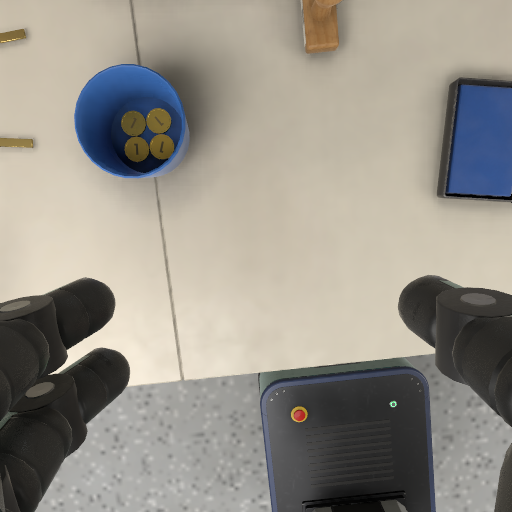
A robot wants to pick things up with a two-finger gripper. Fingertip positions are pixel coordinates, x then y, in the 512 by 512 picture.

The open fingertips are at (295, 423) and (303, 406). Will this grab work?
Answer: No

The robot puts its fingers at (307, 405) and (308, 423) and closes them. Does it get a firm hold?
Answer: No

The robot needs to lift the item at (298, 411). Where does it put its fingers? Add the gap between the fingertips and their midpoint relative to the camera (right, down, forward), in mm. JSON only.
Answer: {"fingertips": [[289, 415], [309, 414]], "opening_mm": 56, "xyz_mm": [123, 452, 1080]}

